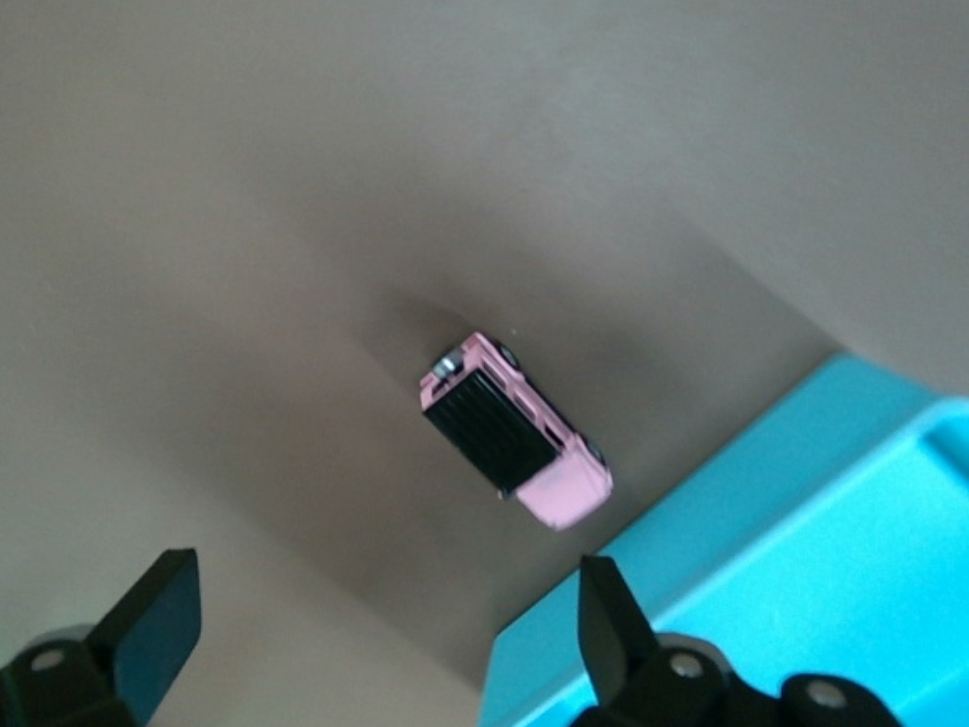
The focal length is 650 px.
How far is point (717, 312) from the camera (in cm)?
37.4
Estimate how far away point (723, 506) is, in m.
0.34
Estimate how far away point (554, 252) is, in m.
0.38
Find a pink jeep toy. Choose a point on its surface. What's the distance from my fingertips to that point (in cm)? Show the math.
Where the fingertips would meet: at (394, 570), depth ~ 16.4 cm
Pink jeep toy: at (476, 394), depth ~ 34.3 cm
Ahead = object depth - fingertip depth = 34.3 - 16.4 = 17.9 cm
Right of the fingertips ~ 3.1 cm
Down from the fingertips ~ -2.8 cm
Total distance = sqrt(ahead**2 + right**2 + down**2) = sqrt(17.9**2 + 3.1**2 + (-2.8)**2) = 18.4 cm
